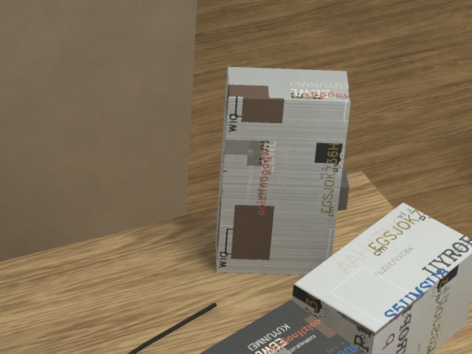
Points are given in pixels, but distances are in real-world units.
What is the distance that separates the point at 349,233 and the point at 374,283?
0.17 metres

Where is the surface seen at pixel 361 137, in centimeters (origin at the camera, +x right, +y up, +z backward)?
(20.2, 6.4, -265.0)

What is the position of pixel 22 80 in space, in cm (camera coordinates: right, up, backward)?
(-21.0, 9.4, -161.6)

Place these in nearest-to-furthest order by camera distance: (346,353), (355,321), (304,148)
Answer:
(346,353), (355,321), (304,148)

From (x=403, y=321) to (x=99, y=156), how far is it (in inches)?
25.35

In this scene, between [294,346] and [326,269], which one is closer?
[294,346]

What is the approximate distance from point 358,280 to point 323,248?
0.11 m

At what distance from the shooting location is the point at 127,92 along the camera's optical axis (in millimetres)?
1684

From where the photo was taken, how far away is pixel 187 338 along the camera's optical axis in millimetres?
1207

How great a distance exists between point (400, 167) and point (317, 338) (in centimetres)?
164.4

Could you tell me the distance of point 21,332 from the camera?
47.26 inches

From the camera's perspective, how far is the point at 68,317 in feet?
3.99

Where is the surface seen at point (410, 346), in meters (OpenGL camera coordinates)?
(0.124, -0.121, -1.169)

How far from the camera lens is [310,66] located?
110.60 inches

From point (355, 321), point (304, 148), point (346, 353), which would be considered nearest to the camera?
point (346, 353)

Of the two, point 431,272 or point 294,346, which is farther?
point 431,272

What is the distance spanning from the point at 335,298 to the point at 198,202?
136.4 centimetres

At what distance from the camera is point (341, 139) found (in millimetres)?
1193

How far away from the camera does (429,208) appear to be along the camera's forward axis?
251.2 cm

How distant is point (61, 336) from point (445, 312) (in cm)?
27.9

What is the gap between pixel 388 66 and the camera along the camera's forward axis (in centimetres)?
282.4

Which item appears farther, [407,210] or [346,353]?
[407,210]

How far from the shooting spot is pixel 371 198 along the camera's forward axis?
1353 millimetres
